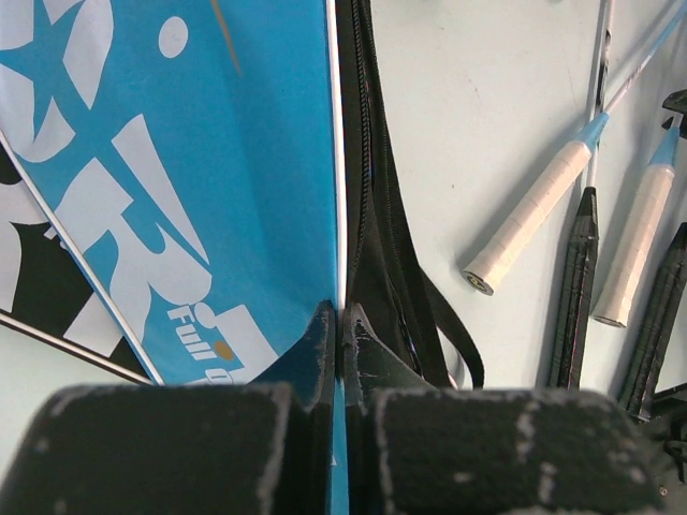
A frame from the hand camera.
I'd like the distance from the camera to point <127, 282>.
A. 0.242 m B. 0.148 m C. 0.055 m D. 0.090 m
A
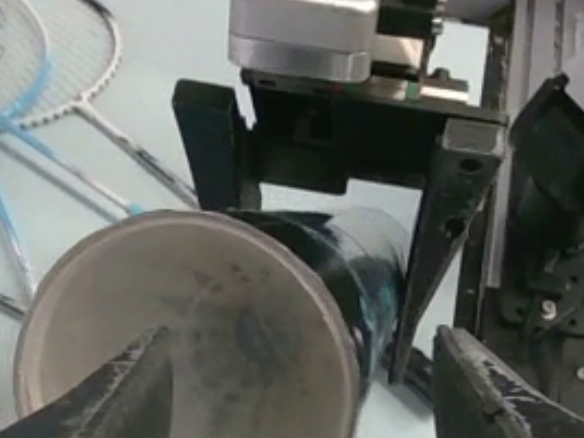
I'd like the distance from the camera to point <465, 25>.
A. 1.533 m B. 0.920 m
B
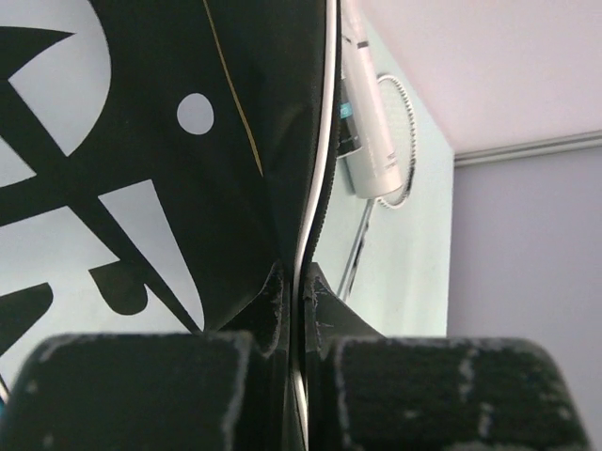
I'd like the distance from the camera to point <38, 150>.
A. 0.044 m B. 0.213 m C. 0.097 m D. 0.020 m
B
